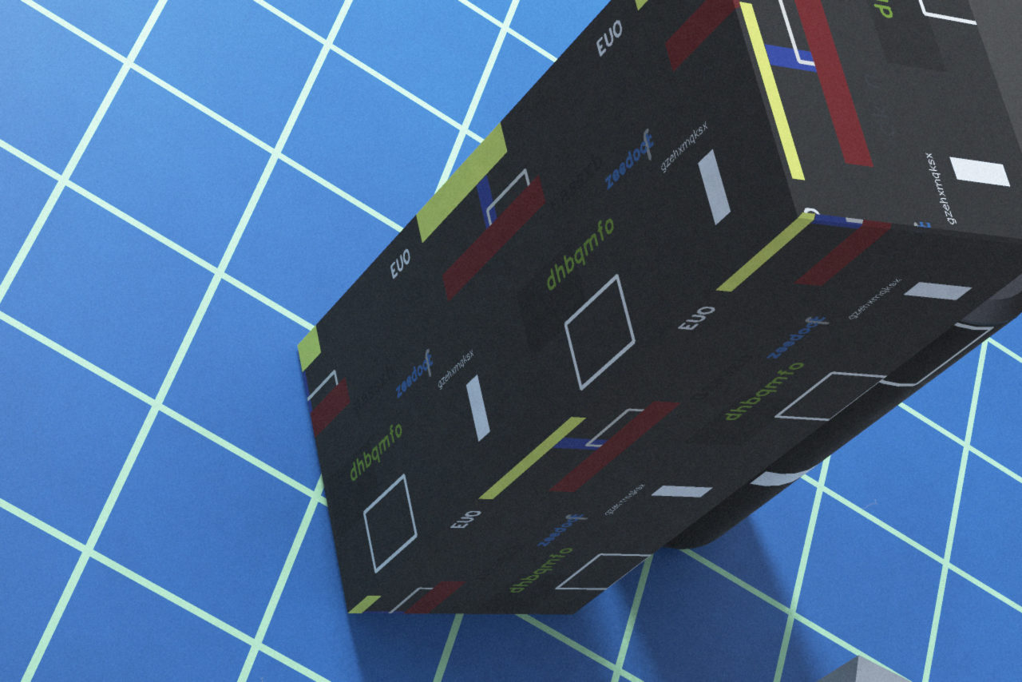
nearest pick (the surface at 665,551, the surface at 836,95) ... surface at 836,95
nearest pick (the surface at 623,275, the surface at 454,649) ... surface at 623,275
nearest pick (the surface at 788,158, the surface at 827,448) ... surface at 788,158
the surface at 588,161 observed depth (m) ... 0.499
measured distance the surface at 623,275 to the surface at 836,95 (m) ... 0.058
